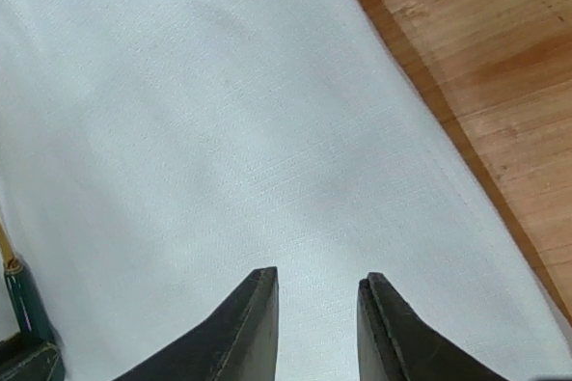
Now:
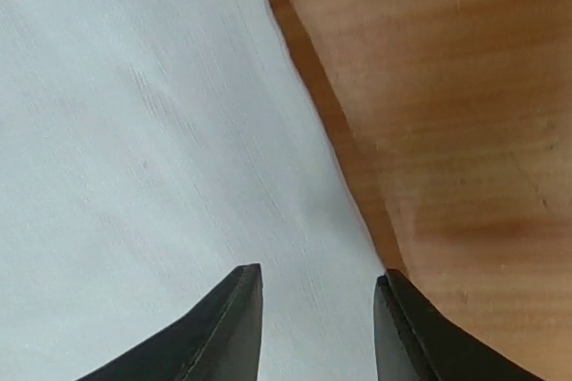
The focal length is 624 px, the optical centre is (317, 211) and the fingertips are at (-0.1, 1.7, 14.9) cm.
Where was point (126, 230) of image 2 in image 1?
[222, 145]
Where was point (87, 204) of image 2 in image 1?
[188, 131]
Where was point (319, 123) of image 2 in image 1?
[356, 2]
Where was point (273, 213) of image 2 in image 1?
[336, 95]
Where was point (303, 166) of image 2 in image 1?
[350, 44]
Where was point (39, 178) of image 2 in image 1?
[148, 119]
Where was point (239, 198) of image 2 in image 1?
[306, 88]
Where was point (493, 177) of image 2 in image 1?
[509, 8]
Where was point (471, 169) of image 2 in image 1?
[489, 6]
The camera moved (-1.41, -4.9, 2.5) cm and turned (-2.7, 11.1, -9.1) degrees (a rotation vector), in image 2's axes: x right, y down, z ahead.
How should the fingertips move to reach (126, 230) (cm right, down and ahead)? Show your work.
In image 1: (222, 145)
Lens distortion: small
Without the rotation = (222, 145) rotated by (2.7, -11.1, 9.1) degrees = (107, 86)
Shift in y = 86 − 230 = -144 px
Pixels from centre = 86 − 211 = -125 px
Depth = (focal length × move down − pixels from centre × move ahead) ÷ shift = (624 × (-4.9) − (-125) × 2.5) ÷ (-144) = (-3057.6 − (-312.5)) ÷ (-144) = -2745.1 ÷ (-144) = 19.1 cm
Right of the camera = (x − centre x) × depth ÷ focal length = (126 − 317) × 19.1 ÷ 624 = -5.8 cm
Down from the camera = (y − centre y) × depth ÷ focal length = (230 − 211) × 19.1 ÷ 624 = 0.6 cm
From the fingertips = (right, down, depth) − fingertips = (-5.8, 0.6, 19.1) − (-0.1, 1.7, 14.9) = (-5.7, -1.1, 4.2) cm
Would the fingertips close on that exact spot? no
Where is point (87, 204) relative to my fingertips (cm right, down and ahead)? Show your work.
In image 1: (188, 131)
Lens distortion: small
Without the rotation = (188, 131) rotated by (2.7, -11.1, 9.1) degrees = (72, 64)
Shift in y = 64 − 204 = -140 px
Pixels from centre = 64 − 211 = -147 px
Depth = (focal length × move down − pixels from centre × move ahead) ÷ shift = (624 × (-4.9) − (-147) × 2.5) ÷ (-140) = (-3057.6 − (-367.5)) ÷ (-140) = -2690.1 ÷ (-140) = 19.2 cm
Right of the camera = (x − centre x) × depth ÷ focal length = (87 − 317) × 19.2 ÷ 624 = -7.1 cm
Down from the camera = (y − centre y) × depth ÷ focal length = (204 − 211) × 19.2 ÷ 624 = -0.2 cm
From the fingertips = (right, down, depth) − fingertips = (-7.1, -0.2, 19.2) − (-0.1, 1.7, 14.9) = (-7.0, -1.9, 4.3) cm
Would the fingertips close on that exact spot? no
